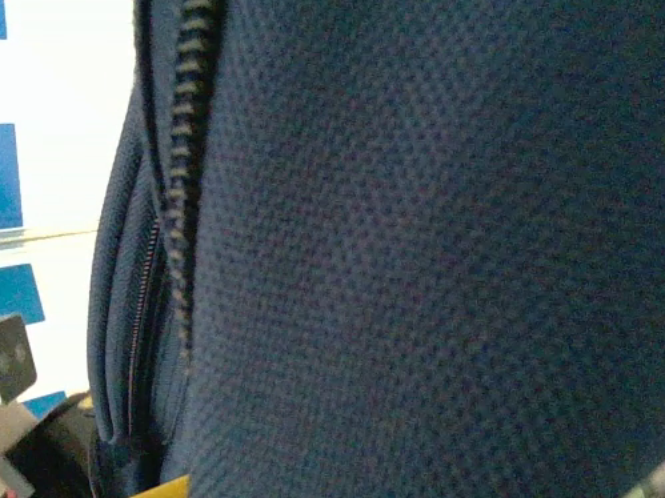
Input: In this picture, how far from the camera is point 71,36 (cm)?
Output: 53.9 cm
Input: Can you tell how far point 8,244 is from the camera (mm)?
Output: 817 mm
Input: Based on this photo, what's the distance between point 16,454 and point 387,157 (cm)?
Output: 27.0 cm
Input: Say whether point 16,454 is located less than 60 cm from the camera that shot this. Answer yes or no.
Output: yes
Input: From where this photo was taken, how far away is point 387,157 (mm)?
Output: 53 mm
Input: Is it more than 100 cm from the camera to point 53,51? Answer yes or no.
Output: no
